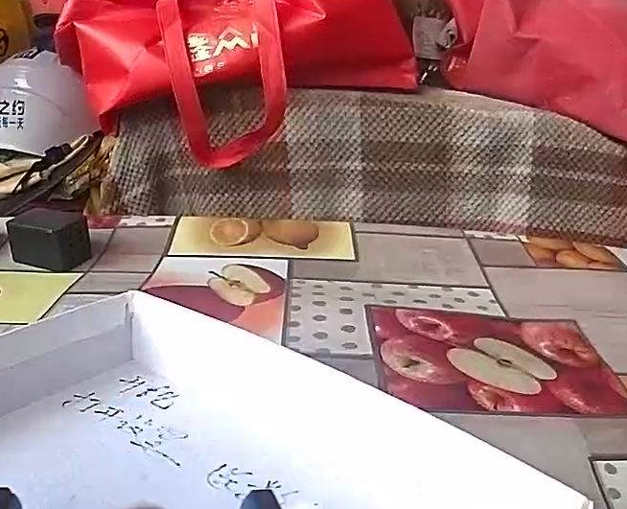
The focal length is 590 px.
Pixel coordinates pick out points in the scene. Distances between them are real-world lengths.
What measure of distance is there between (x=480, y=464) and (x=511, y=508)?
0.78 inches

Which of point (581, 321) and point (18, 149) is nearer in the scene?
point (581, 321)

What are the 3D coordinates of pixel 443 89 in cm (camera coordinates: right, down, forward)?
(17.1, -20.5, 71.2)

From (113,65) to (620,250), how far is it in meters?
0.570

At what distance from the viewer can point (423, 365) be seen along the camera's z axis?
13.06 inches

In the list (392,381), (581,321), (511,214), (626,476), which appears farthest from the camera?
(511,214)

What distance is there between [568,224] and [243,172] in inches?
14.73

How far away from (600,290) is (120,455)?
0.397 m

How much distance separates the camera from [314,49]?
2.002 feet

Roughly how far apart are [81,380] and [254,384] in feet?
0.311

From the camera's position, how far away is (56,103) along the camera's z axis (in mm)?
743

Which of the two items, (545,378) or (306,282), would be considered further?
(306,282)

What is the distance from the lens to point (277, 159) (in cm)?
66.3

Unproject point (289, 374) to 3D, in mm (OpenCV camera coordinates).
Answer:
(-10, 50, 247)

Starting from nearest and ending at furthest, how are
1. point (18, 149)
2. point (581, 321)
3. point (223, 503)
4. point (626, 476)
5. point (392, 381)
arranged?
point (223, 503) < point (626, 476) < point (392, 381) < point (581, 321) < point (18, 149)

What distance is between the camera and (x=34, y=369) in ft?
0.851

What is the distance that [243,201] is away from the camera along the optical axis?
0.681m

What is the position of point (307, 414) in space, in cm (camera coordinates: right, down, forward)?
(-0.1, 6.6, 24.3)

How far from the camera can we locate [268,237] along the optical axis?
1.672 ft

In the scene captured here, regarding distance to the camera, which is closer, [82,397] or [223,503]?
[223,503]

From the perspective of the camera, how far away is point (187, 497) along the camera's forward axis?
212mm

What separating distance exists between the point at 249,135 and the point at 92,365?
1.230ft

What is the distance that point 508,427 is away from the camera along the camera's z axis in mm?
282
